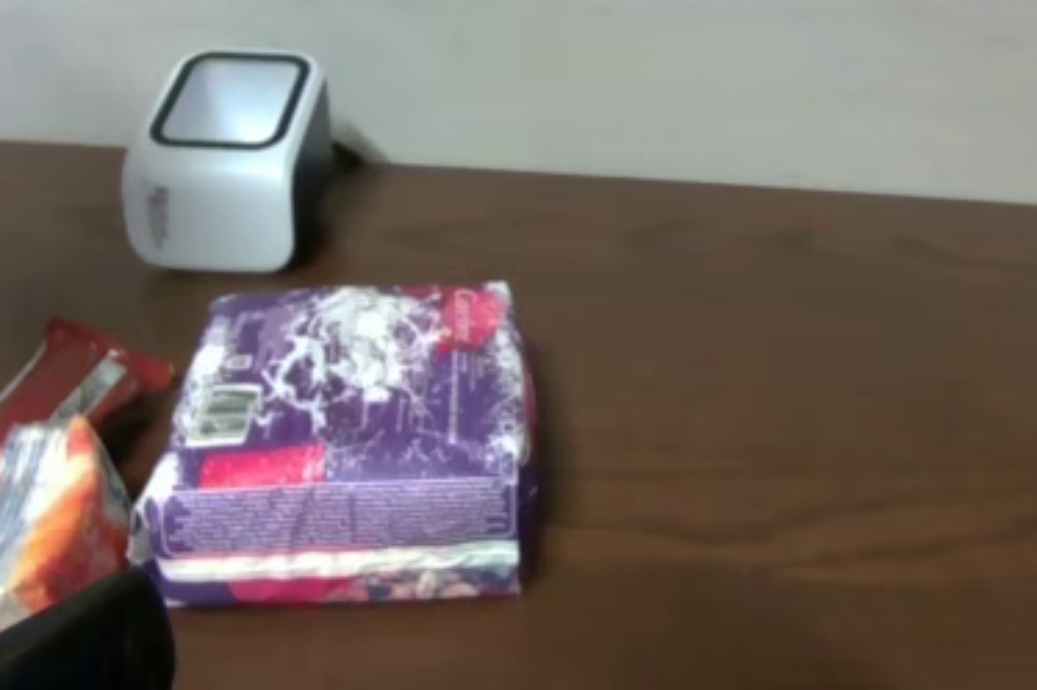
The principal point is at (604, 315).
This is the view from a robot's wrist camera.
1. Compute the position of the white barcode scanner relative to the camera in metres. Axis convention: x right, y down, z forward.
(-0.191, -0.080, 0.455)
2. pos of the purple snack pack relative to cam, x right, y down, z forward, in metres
(-0.079, 0.052, 0.270)
